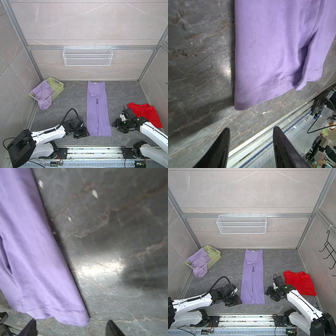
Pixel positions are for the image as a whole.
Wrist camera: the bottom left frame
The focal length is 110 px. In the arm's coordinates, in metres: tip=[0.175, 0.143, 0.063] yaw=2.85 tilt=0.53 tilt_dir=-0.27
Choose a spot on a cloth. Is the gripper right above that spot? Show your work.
Cloth: at (22, 238)
Going straight down, the gripper lands at: (93, 286)
Gap right in the picture ≈ -0.102 m
Gap up in the picture ≈ 0.042 m
Picture right, in the arm's axes = (cos(yaw), sin(yaw)) = (cos(2.85), sin(2.85)) = (-0.958, 0.287)
Picture up, in the arm's axes = (-sin(yaw), cos(yaw)) = (-0.287, -0.958)
Move = gap right * picture right + gap up * picture up = -0.102 * (-0.958, 0.287) + 0.042 * (-0.287, -0.958) = (0.086, -0.070) m
Target = tip + move = (0.175, 0.143) + (0.086, -0.070) = (0.261, 0.073) m
Distance to move = sqrt(0.086^2 + (-0.070)^2) = 0.111 m
Lined up (within 0.02 m)? 0.111 >= 0.02, so no
